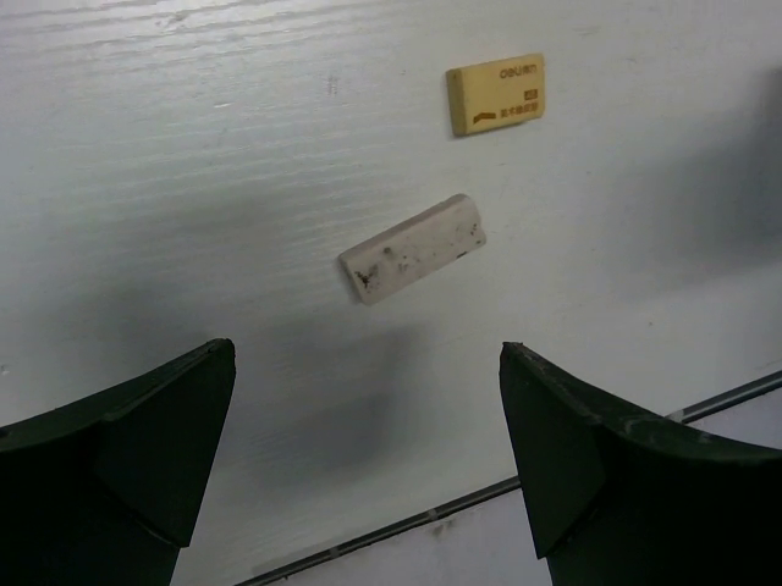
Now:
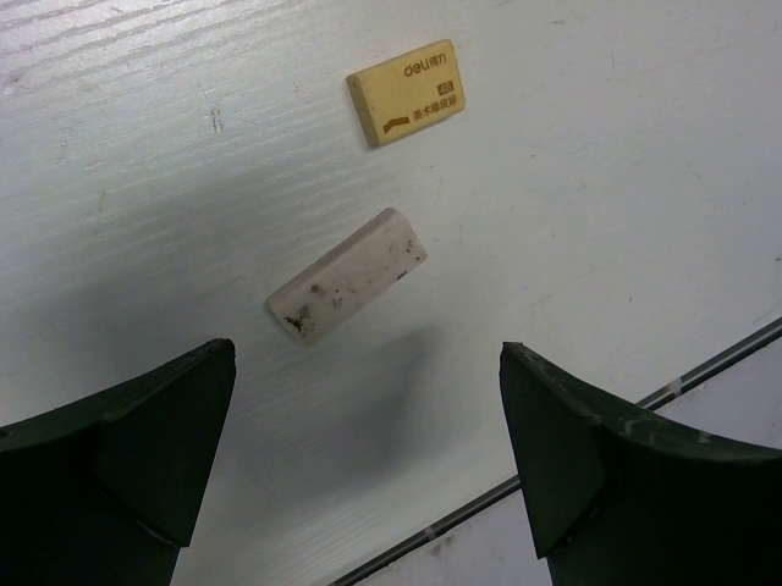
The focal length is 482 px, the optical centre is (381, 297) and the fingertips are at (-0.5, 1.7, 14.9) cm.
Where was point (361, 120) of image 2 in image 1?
[451, 110]
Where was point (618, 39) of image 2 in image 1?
[678, 82]
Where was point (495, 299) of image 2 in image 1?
[533, 297]
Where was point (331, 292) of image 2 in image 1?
[400, 257]
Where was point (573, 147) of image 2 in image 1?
[625, 170]
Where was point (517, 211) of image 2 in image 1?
[567, 219]
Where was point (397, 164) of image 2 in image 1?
[474, 156]
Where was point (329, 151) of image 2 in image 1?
[419, 133]
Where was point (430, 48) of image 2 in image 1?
[525, 58]
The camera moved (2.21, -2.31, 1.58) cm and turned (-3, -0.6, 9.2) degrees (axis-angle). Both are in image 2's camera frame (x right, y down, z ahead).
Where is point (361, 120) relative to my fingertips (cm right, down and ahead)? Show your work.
Same point in image 1: (451, 110)
Lens distortion: small
Corrected for the turn = (451, 110) rotated by (3, 0.6, -9.2) degrees = (424, 71)
Disparity in x = 424 - 361 = 63 px
Pixels from centre = 424 - 381 = 43 px
Depth = (focal length * move right - pixels from centre * move ahead) / disparity = (482 * 2.21 - 43 * 1.58) / 63 = (1065.22 - 67.94) / 63 = 997.28 / 63 = 15.8 cm
Right of the camera = (x - centre x) * depth / focal length = (361 - 381) * 15.8 / 482 = -0.7 cm
Down from the camera = (y - centre y) * depth / focal length = (120 - 297) * 15.8 / 482 = -5.8 cm
Offset = (right, down, depth) - fingertips = (-0.7, -5.8, 15.8) - (-0.5, 1.7, 14.9) = (-0.2, -7.5, 0.9) cm
Between the fingers? no
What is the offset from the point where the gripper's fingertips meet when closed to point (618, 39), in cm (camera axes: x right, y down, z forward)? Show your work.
Same point in image 1: (678, 82)
Lens distortion: small
Corrected for the turn = (678, 82) rotated by (3, 0.6, -9.2) degrees = (652, 2)
Disparity in y = 2 - 39 = -37 px
Pixels from centre = 2 - 297 = -295 px
Depth = (focal length * move down - pixels from centre * move ahead) / disparity = (482 * (-2.31) - (-295) * 1.58) / (-37) = (-1113.42 - (-466.1)) / (-37) = -647.32 / (-37) = 17.5 cm
Right of the camera ~ 8.8 cm
Down from the camera ~ -9.6 cm
Offset = (right, down, depth) - fingertips = (8.8, -9.6, 17.5) - (-0.5, 1.7, 14.9) = (9.3, -11.3, 2.6) cm
Between the fingers? no
